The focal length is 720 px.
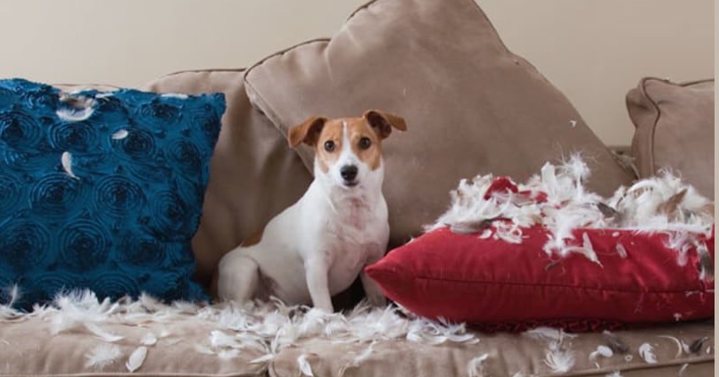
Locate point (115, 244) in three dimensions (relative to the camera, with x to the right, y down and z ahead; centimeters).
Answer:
(-44, 10, 131)

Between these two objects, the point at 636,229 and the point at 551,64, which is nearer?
the point at 636,229

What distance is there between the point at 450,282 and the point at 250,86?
822mm

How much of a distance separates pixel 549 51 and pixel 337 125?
863 mm

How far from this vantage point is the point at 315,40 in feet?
5.63

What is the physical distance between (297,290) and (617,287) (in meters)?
0.74

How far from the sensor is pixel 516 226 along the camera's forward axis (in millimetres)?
1071

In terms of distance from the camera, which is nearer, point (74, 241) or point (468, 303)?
point (468, 303)

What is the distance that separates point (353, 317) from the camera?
4.22ft

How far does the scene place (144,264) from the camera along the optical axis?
4.35ft

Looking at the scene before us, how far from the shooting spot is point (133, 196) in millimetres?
1343

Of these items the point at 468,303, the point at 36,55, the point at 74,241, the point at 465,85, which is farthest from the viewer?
the point at 36,55

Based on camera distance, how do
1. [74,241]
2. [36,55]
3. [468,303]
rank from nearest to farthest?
1. [468,303]
2. [74,241]
3. [36,55]

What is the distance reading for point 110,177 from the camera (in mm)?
1339

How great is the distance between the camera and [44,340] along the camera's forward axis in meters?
1.02

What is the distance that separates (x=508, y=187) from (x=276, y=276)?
1.76 ft

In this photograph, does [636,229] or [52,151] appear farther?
[52,151]

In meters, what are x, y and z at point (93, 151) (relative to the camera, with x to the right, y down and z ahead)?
(-0.50, -0.07, 1.36)

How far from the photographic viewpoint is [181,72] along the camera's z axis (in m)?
1.77

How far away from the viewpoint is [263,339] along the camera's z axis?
1.08 metres

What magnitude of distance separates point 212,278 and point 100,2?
37.0 inches

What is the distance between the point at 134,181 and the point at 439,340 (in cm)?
67

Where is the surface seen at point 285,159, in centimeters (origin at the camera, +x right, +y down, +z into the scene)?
(-17, -7, 167)
